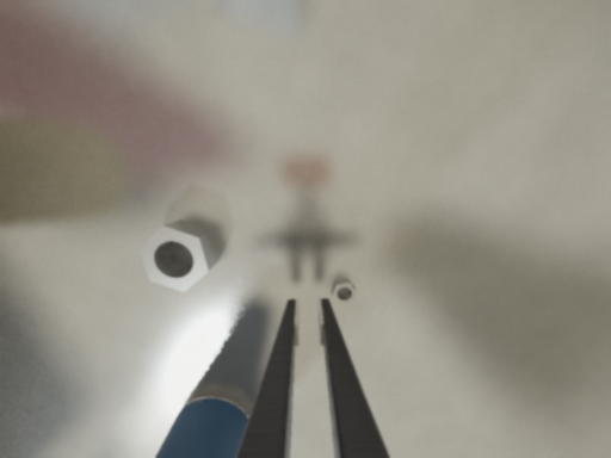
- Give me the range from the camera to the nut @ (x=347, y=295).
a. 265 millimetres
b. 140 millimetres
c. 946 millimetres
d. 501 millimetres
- b.
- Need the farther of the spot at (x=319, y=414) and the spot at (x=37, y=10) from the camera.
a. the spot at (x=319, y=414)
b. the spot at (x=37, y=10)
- a.
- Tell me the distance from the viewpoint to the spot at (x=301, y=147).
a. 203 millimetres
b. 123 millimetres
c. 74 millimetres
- b.
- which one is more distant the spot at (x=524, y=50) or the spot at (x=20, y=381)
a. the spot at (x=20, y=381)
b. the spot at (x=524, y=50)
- a.
